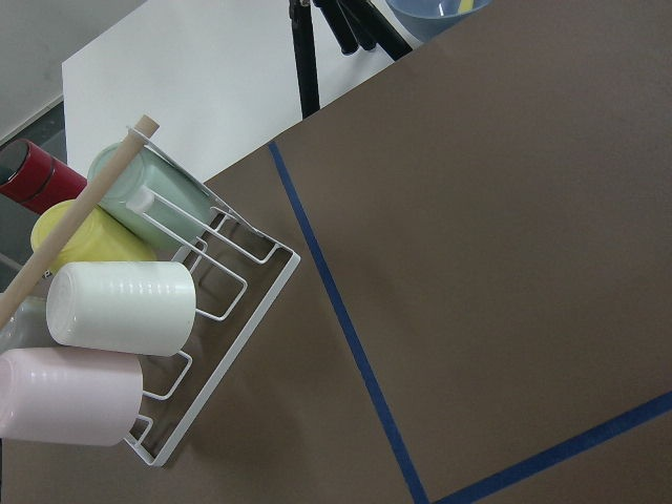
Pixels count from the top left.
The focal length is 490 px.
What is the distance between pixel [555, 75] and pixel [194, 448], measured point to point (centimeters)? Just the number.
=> 46.2
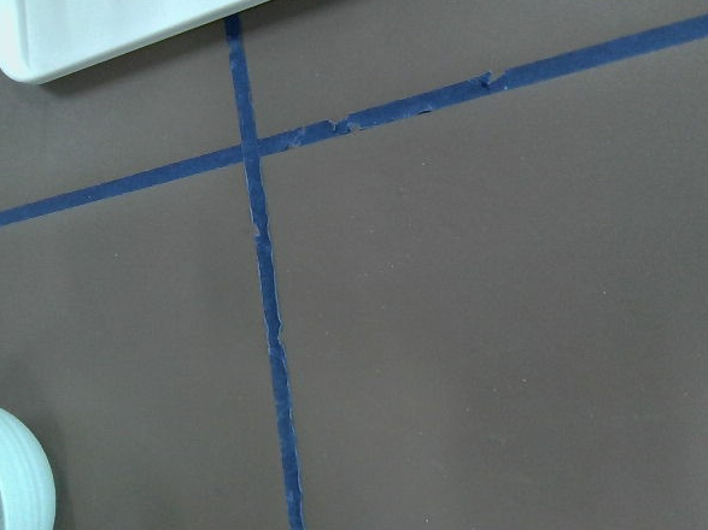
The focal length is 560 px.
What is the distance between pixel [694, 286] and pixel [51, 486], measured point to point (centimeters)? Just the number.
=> 35.8
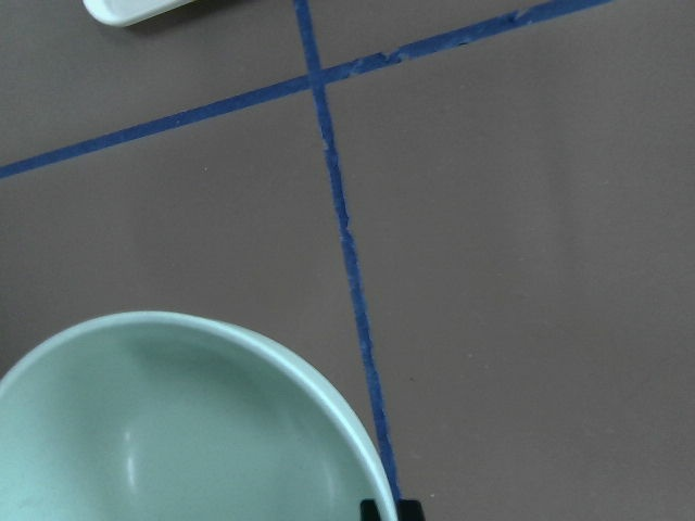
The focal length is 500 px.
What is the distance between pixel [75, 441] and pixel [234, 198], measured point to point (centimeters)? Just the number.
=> 21.6
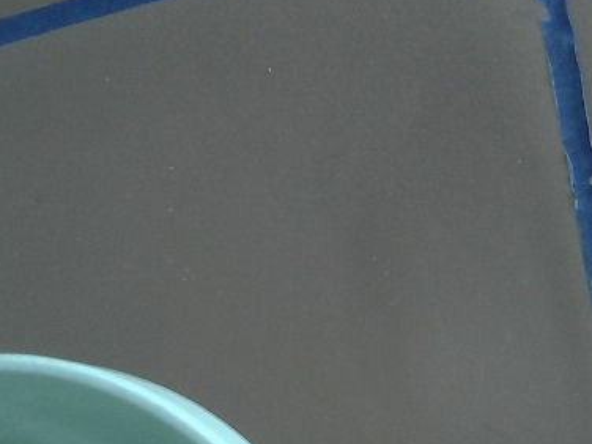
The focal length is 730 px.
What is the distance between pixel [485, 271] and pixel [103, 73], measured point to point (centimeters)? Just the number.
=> 16.2
